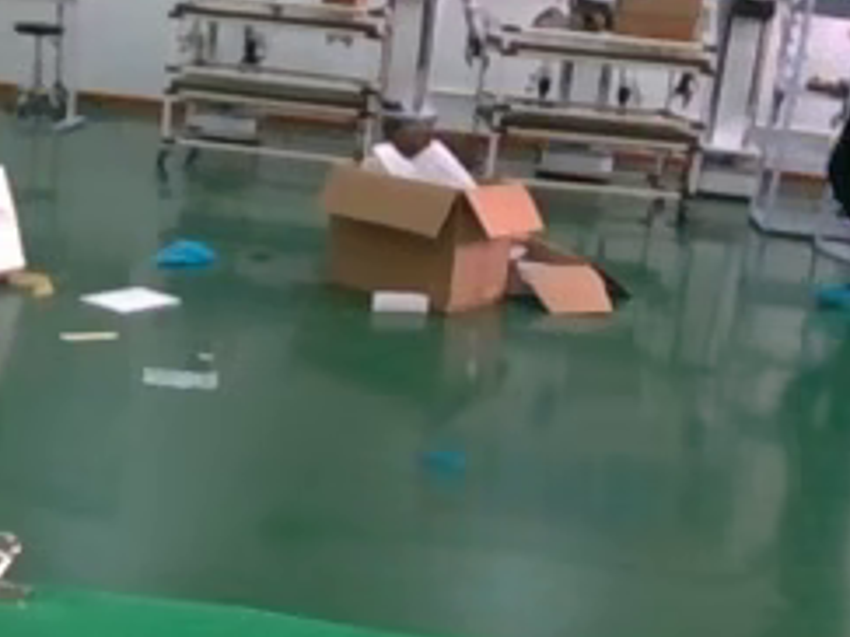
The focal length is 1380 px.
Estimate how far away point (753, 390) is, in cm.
364.0
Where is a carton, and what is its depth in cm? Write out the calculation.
Location: (404, 236)
Edge pixels: (330, 230), (507, 250)
Apparent size = sqrt((507 - 330)^2 + (250 - 230)^2) = 178 px
Real size: about 56.2 cm
Depth = focal length * real size / apparent size = 1380 * 56.2 / 178 = 435.7 cm
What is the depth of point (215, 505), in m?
2.767
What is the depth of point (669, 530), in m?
2.784
